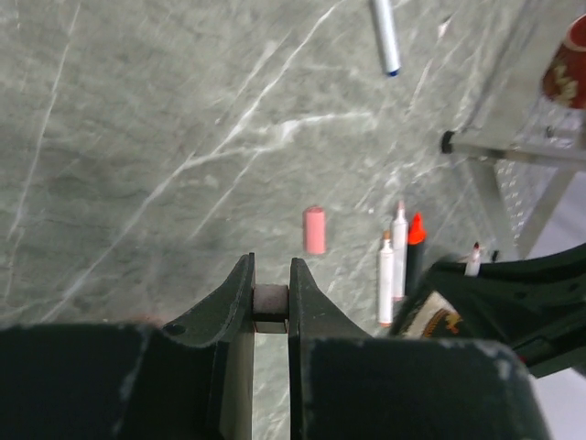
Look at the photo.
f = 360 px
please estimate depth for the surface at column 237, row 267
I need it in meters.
0.128 meters.
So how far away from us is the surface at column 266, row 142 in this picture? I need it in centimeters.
19.7 centimeters.
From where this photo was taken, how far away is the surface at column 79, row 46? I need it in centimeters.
12.4 centimeters.
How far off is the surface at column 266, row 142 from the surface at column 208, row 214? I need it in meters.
0.051 meters.
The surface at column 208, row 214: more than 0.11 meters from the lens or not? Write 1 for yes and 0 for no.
1
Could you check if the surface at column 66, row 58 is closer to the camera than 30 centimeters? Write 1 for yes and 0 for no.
1
